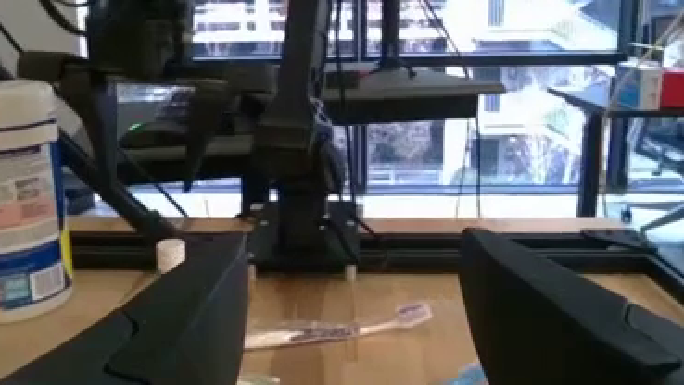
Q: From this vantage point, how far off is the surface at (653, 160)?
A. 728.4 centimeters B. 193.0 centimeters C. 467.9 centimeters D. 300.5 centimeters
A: D
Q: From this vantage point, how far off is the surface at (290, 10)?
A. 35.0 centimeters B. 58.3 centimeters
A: B
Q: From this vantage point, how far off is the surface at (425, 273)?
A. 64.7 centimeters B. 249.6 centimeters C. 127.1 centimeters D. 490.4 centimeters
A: A
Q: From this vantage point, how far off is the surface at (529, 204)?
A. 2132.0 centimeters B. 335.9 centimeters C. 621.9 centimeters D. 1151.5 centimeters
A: B
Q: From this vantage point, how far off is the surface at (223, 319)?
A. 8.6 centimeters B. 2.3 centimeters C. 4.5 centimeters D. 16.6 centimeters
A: A
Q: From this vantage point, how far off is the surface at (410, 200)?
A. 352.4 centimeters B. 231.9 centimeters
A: A
